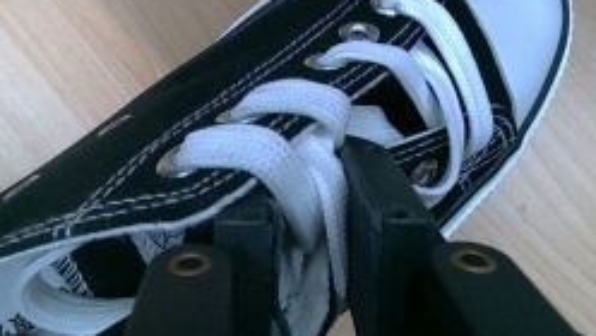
Need the farther of the shoe seen at (421, 80) and the point at (594, 13) from the camera.
the point at (594, 13)
Report the point-to-point distance between the shoe seen at (421, 80) and the point at (380, 315). Roughly is fine.
about 7 centimeters
The point at (380, 315) or the point at (191, 85), which one's closer?
the point at (380, 315)
Which object lies further away from the lens, the point at (469, 279) or the point at (308, 270)?
the point at (308, 270)
